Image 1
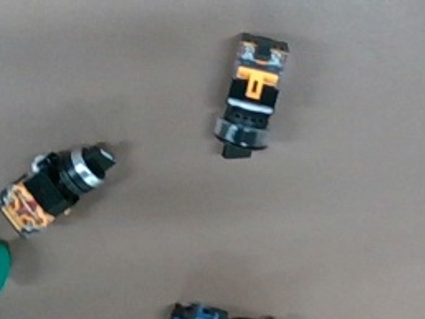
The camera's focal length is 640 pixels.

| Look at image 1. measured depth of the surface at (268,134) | 421 millimetres |
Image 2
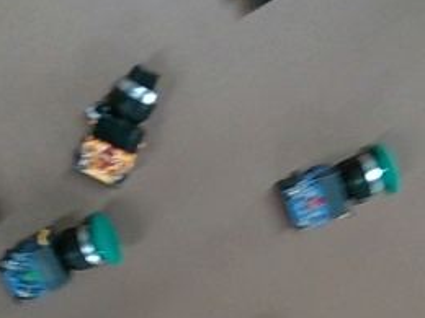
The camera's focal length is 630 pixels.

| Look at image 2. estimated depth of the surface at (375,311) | 496 millimetres |
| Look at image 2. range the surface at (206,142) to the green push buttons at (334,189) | 93 millimetres |
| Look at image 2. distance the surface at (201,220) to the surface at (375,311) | 162 millimetres |
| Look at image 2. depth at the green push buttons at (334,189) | 436 millimetres |
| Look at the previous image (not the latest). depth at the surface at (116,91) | 422 millimetres |
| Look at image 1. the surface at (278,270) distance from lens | 448 millimetres |
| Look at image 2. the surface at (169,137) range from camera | 439 millimetres |
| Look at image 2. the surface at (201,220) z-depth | 457 millimetres |
